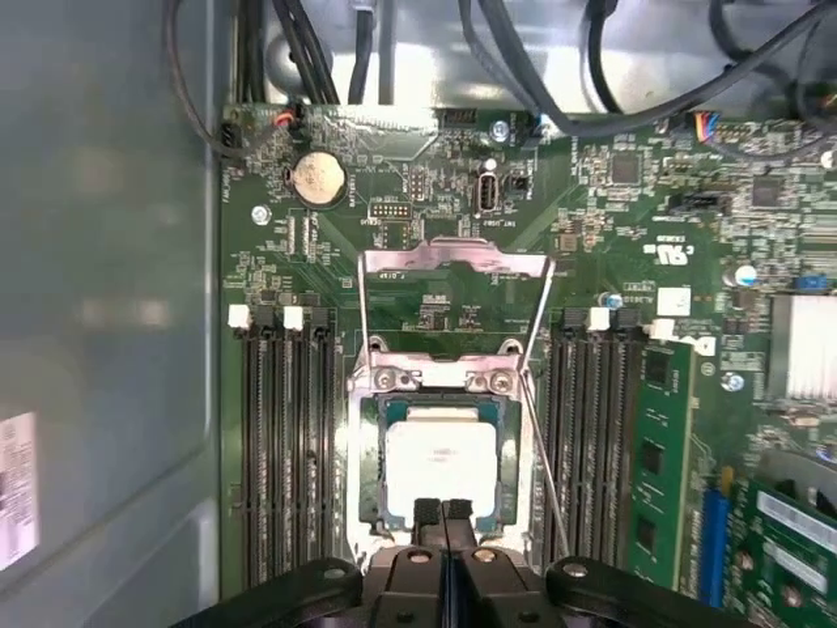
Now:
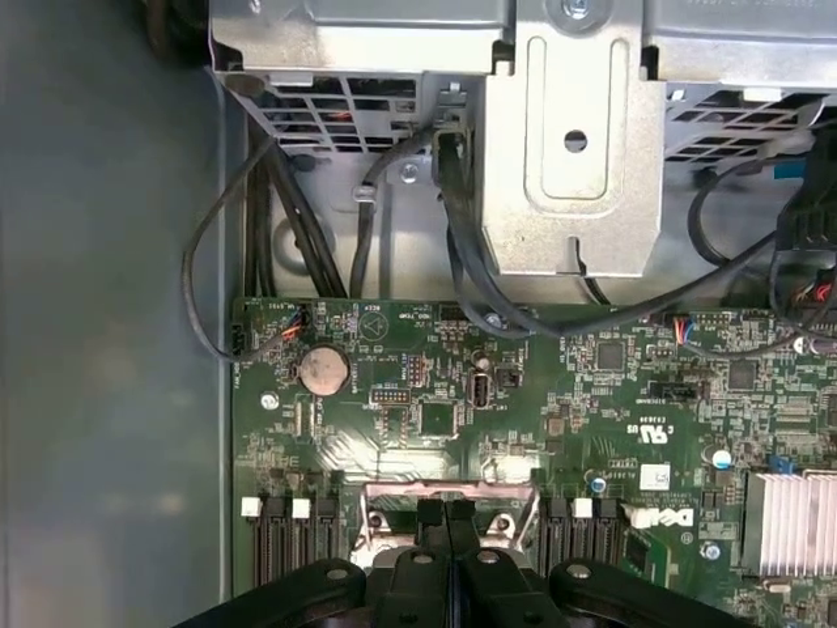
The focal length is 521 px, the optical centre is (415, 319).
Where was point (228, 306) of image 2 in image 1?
[217, 107]
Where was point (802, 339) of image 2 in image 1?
[831, 153]
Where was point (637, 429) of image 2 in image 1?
[654, 249]
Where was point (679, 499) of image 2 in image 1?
[699, 326]
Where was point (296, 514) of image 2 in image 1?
[288, 325]
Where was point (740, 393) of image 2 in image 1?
[764, 211]
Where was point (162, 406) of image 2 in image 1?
[141, 153]
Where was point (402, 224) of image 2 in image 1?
[403, 35]
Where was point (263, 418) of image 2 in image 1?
[254, 234]
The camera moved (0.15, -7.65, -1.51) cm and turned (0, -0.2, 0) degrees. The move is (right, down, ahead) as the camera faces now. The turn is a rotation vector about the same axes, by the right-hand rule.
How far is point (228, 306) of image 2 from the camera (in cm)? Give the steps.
In image 1: (217, 107)
Lens distortion: small
Without the rotation = (217, 107) rotated by (0, 0.2, 0) degrees = (219, 107)
Disparity in y = 107 - 306 = -199 px
Pixels from centre = 107 - 319 = -212 px
Depth = (focal length * move down - pixels from centre * move ahead) / disparity = (521 * (-7.65) - (-212) * (-1.51)) / (-199) = (-3985.65 - 320.12) / (-199) = -4305.77 / (-199) = 21.6 cm
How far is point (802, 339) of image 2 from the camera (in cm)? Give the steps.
In image 1: (831, 153)
Lens distortion: small
Without the rotation = (831, 153) rotated by (0, 0.2, 0) degrees = (834, 153)
Disparity in y = 153 - 339 = -186 px
Pixels from centre = 153 - 319 = -166 px
Depth = (focal length * move down - pixels from centre * move ahead) / disparity = (521 * (-7.65) - (-166) * (-1.51)) / (-186) = (-3985.65 - 250.66) / (-186) = -4236.31 / (-186) = 22.8 cm
